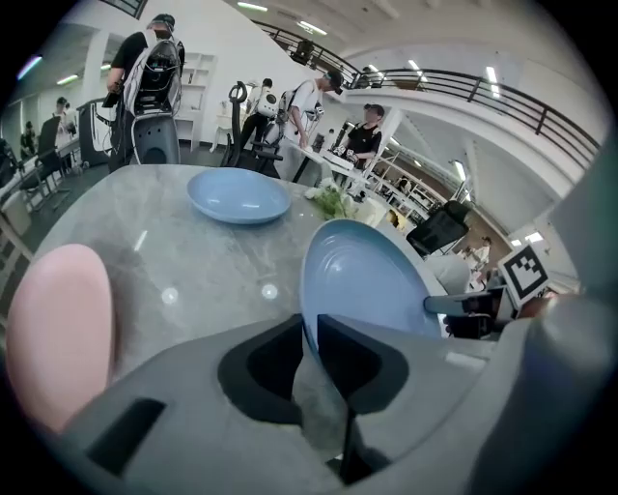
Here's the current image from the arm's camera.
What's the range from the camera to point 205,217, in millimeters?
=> 254
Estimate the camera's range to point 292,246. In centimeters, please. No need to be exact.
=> 30
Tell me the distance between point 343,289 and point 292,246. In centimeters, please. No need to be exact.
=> 16
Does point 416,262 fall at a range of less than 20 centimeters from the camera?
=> No
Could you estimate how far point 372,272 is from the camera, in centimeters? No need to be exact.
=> 19
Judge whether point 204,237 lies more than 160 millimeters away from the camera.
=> Yes
